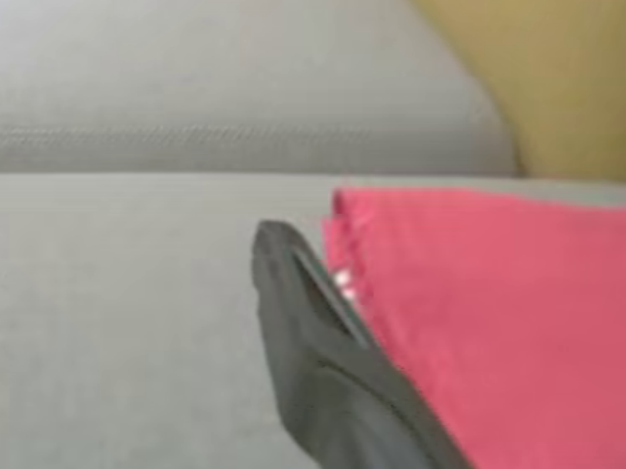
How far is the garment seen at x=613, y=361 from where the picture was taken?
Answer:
roughly 243 millimetres
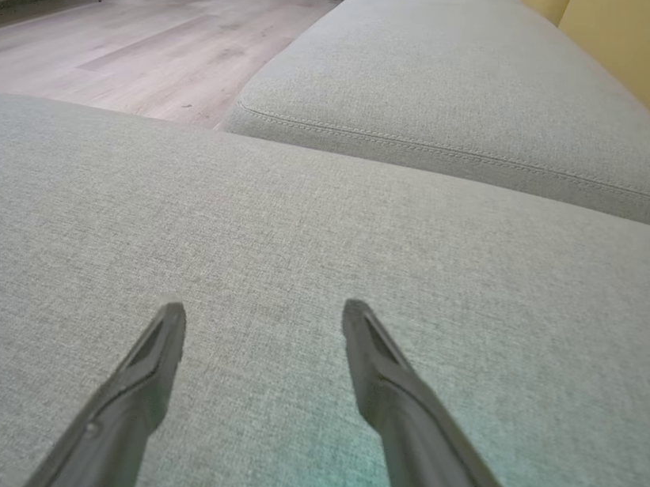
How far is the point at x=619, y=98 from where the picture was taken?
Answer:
roughly 572 millimetres
